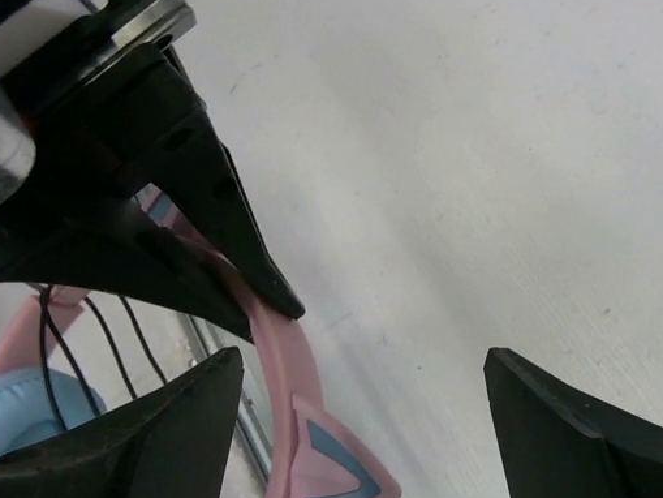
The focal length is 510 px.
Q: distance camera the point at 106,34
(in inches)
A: ~4.7 in
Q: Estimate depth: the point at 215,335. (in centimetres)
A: ~46.9 cm
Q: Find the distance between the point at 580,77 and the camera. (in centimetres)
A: ~39.6 cm
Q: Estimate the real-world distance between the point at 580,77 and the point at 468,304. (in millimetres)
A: ~200 mm
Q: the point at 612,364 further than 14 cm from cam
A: Yes
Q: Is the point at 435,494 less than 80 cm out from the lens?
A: Yes
